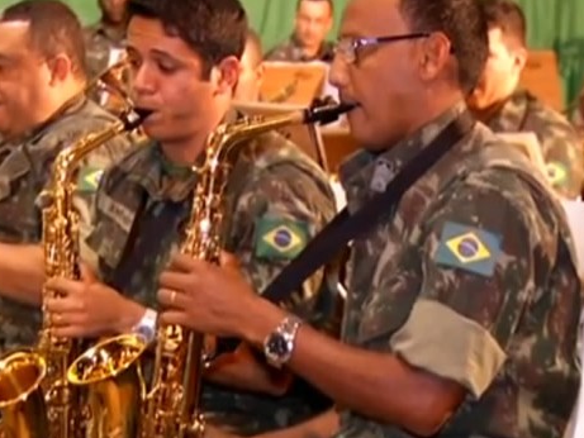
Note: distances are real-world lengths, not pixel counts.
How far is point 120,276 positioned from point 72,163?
322 millimetres

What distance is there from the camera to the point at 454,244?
1.90 metres

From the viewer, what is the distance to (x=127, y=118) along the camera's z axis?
264 centimetres

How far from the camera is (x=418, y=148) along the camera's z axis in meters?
2.07

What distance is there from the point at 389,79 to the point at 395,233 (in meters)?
0.23

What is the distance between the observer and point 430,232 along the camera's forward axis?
1958 mm

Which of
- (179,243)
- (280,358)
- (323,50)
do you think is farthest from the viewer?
(323,50)

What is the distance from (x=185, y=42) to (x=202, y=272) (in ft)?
2.32

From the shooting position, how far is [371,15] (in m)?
2.10

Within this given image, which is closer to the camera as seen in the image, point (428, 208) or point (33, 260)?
point (428, 208)

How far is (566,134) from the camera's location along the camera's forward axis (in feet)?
12.7

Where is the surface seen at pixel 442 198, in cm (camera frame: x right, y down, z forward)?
(21, -3, 199)

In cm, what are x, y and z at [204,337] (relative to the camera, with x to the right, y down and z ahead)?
(-14, 19, 232)

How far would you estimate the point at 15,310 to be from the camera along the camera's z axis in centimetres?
301

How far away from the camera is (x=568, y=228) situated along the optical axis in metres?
2.04

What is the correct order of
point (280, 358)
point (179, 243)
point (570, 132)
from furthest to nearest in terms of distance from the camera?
point (570, 132), point (179, 243), point (280, 358)

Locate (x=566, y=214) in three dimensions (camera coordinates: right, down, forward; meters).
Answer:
(0.44, -0.01, 2.29)

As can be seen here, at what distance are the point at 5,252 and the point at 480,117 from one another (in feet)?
5.64

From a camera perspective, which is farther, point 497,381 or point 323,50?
point 323,50

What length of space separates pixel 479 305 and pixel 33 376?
1.04 metres

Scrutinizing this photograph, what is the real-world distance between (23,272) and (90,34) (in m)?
4.99

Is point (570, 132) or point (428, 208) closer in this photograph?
point (428, 208)

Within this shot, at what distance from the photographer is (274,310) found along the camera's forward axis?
1.99 meters
